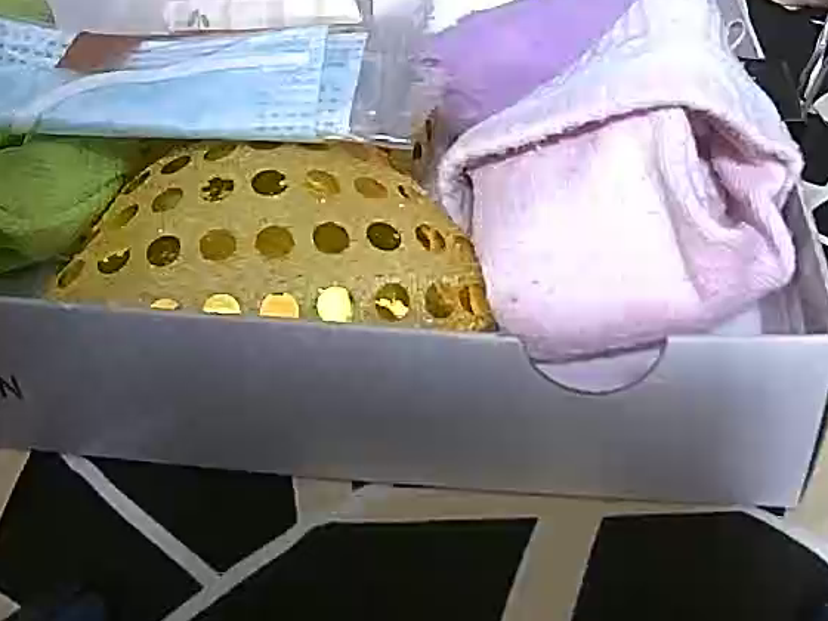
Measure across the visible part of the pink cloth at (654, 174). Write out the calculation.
Real size ≈ 5.9 cm
Endpoints: (485, 276), (772, 105)
Size in pixels = √((772 - 485)² + (276 - 105)²) = 334 px
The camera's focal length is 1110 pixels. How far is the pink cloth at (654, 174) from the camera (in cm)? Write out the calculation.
Distance = focal length × real size / size in pixels = 1110 × 5.9 / 334 = 19.6 cm
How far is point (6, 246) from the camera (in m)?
0.19
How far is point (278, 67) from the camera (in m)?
0.19
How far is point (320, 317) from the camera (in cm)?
17.6
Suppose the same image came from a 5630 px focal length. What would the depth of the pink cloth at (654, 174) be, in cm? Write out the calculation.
Distance = focal length × real size / size in pixels = 5630 × 5.9 / 334 = 99.5 cm
